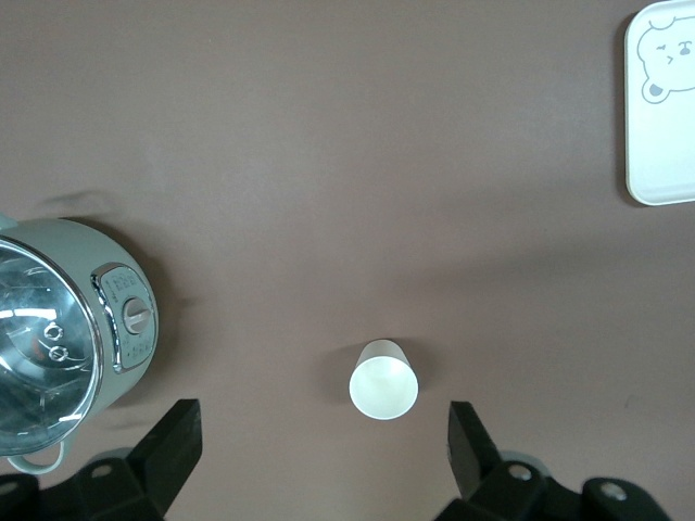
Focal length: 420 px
Point (387, 266) is how far from the camera, in cm? Tell me briefly.
Answer:
Roughly 53.0cm.
Compute the depth of point (395, 403) in camera coordinates. Give it in cm. Tell me briefly.
Answer:
I'd estimate 47.1cm.
Which is closest to the camera between point (41, 447) and point (57, 207)? Tell me briefly.
Answer:
Point (41, 447) is nearer.
camera to point (19, 376) distance pls
Give it in cm. Tell me briefly.
Answer:
Approximately 49.8cm.
Is point (24, 320) nearer than 100cm to the camera or not?
Answer:
Yes.
depth of point (100, 305)
Give it in cm. Tell me briefly.
Answer:
Estimated at 43.5cm.
